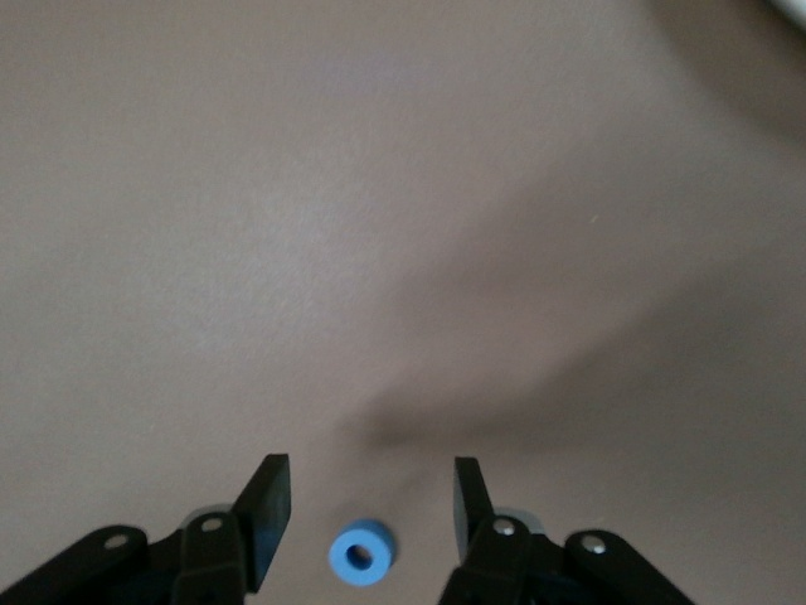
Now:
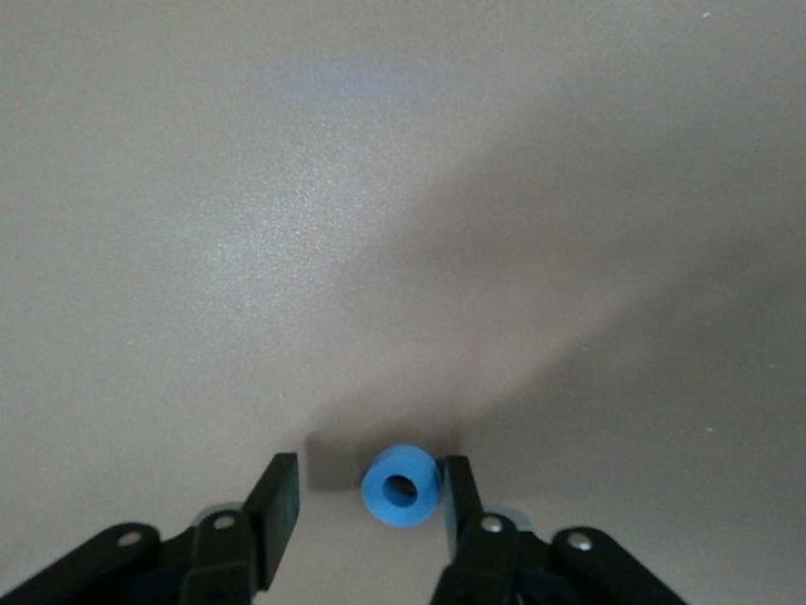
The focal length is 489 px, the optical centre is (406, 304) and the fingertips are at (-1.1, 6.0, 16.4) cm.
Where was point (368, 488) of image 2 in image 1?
[334, 554]
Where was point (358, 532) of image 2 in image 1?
[324, 588]
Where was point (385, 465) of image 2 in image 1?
[350, 536]
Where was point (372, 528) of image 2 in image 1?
[335, 586]
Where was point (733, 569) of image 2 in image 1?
out of view
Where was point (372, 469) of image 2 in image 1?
[339, 539]
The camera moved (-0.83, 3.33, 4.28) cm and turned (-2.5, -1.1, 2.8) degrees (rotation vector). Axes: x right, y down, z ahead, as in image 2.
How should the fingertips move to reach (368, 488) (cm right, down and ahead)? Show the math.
In image 1: (334, 554)
Lens distortion: small
With the camera's turn undone = (334, 554) rotated by (2.5, 1.1, -2.8) degrees = (356, 530)
Disparity in y = 530 - 488 = 42 px
Pixels from centre = 530 - 304 = 226 px
Depth = (focal length × move down - pixels from centre × move ahead) / disparity = (489 × 3.33 - 226 × 4.28) / 42 = (1628.37 - 967.28) / 42 = 661.09 / 42 = 15.7 cm
Right of the camera = (x - centre x) × depth / focal length = (368 - 406) × 15.7 / 489 = -1.2 cm
Down from the camera = (y - centre y) × depth / focal length = (488 - 304) × 15.7 / 489 = 5.9 cm
Offset = (right, down, depth) - fingertips = (-1.2, 5.9, 15.7) - (-1.1, 6.0, 16.4) = (-0.1, -0.1, -0.7) cm
Would closing now pinch that exact spot? yes
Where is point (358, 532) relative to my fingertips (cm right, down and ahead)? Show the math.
In image 1: (324, 588)
Lens distortion: small
With the camera's turn undone = (324, 588) rotated by (2.5, 1.1, -2.8) degrees = (349, 563)
Disparity in y = 563 - 532 = 31 px
Pixels from centre = 563 - 304 = 259 px
Depth = (focal length × move down - pixels from centre × move ahead) / disparity = (489 × 3.33 - 259 × 4.28) / 31 = (1628.37 - 1108.52) / 31 = 519.85 / 31 = 16.8 cm
Right of the camera = (x - centre x) × depth / focal length = (358 - 406) × 16.8 / 489 = -1.6 cm
Down from the camera = (y - centre y) × depth / focal length = (532 - 304) × 16.8 / 489 = 7.8 cm
Offset = (right, down, depth) - fingertips = (-1.6, 7.8, 16.8) - (-1.1, 6.0, 16.4) = (-0.5, 1.8, 0.4) cm
Would closing now pinch that exact spot? no
